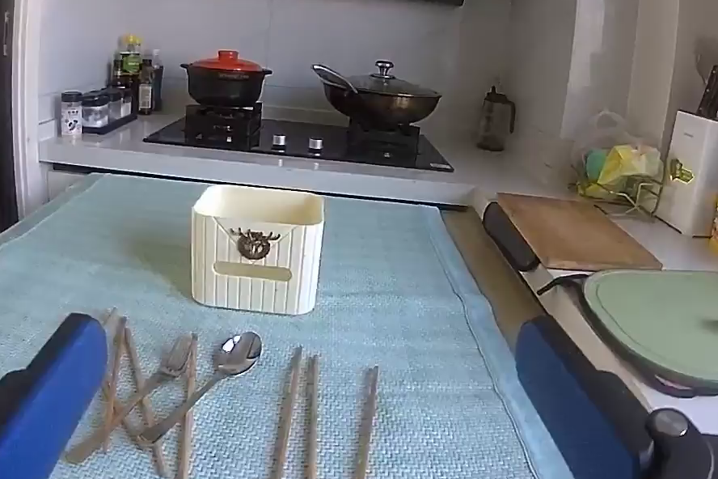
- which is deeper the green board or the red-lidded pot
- the red-lidded pot
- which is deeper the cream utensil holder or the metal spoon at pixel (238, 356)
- the cream utensil holder
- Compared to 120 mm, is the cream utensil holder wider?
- yep
